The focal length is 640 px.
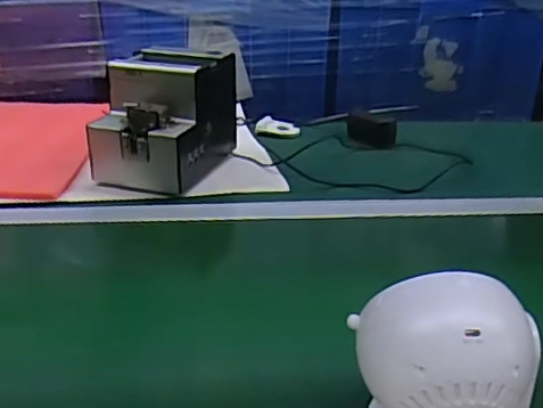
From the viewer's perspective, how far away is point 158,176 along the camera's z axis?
780mm

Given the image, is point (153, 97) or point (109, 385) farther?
point (109, 385)

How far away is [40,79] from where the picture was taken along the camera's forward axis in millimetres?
1136

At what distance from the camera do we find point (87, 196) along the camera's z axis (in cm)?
79.2

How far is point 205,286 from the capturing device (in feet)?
4.215

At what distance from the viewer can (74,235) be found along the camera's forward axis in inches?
47.19

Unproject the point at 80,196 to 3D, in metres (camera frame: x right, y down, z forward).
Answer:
(-0.234, -0.009, 0.789)

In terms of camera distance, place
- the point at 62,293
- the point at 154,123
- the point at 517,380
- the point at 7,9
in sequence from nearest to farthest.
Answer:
1. the point at 517,380
2. the point at 154,123
3. the point at 7,9
4. the point at 62,293

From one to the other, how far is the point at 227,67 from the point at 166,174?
0.630 feet

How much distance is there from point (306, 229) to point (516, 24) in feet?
1.808

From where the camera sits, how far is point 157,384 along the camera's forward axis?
124.0 cm

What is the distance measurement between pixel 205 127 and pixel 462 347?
20.79 inches

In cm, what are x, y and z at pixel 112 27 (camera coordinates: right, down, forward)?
(-27.3, -30.2, 110.6)

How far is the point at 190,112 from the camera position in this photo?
0.802 metres

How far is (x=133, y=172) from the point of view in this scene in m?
0.784

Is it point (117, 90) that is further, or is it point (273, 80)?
point (273, 80)

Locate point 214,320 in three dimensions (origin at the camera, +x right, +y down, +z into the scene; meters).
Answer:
(-0.113, 0.232, 1.279)

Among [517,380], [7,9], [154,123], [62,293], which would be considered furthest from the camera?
[62,293]

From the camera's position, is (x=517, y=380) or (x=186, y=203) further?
(x=186, y=203)

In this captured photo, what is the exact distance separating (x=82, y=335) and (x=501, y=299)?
0.968m

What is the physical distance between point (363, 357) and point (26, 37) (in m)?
0.916

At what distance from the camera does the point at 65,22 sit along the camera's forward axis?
1.093 metres

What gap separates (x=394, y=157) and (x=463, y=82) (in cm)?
40.9
